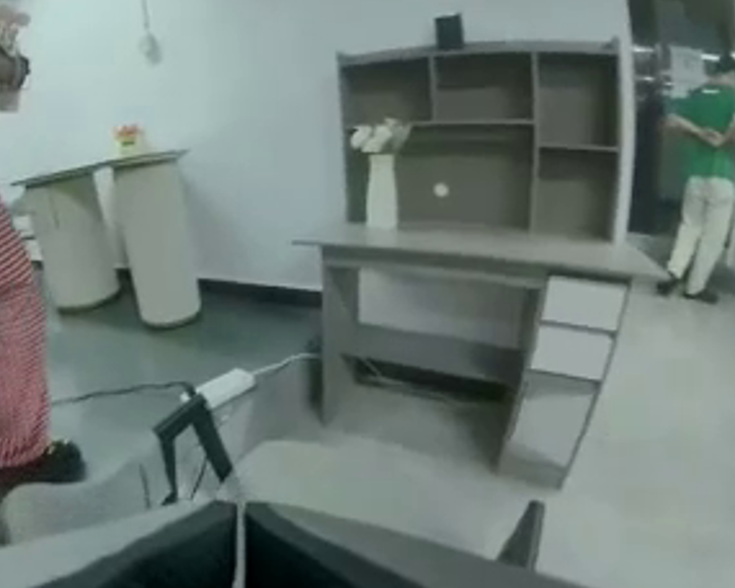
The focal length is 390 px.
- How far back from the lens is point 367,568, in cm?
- Roughly 7.2 centimeters
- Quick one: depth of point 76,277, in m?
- Roughly 1.639 meters
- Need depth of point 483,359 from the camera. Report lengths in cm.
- Roughly 142.7 centimeters
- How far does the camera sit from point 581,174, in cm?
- Roughly 129.5 centimeters
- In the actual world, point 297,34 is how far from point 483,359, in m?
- Roughly 1.418 meters
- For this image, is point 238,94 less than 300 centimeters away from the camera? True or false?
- True
